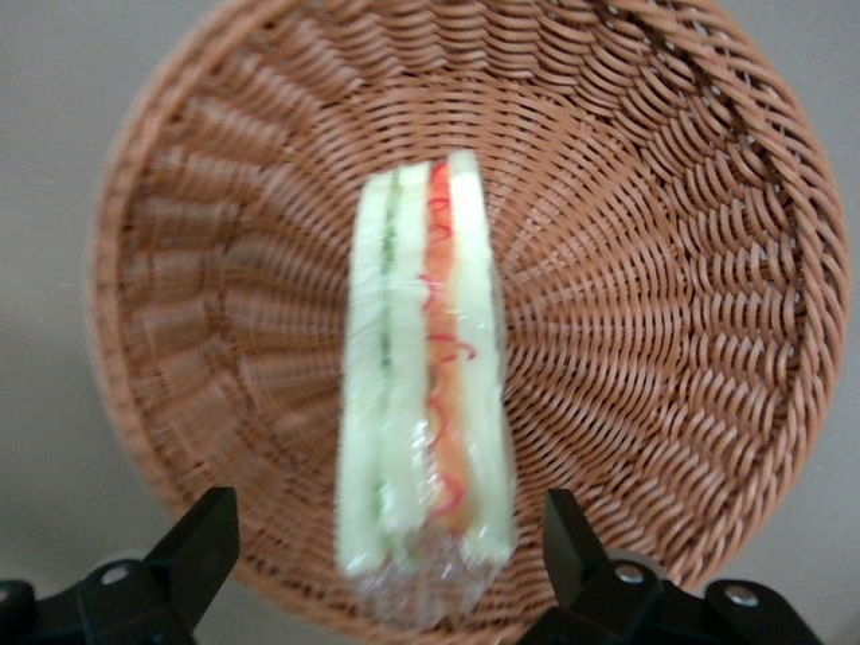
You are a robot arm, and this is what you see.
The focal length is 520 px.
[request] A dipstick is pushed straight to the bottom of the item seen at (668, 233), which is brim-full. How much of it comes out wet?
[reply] approximately 43 mm
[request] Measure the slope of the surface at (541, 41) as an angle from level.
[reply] approximately 52 deg
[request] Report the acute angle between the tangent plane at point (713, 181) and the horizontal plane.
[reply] approximately 59 deg
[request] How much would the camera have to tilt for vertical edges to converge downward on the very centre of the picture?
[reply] approximately 14 deg
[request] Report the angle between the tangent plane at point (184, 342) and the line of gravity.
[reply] approximately 40 deg
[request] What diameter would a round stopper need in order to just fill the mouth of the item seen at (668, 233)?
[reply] approximately 280 mm
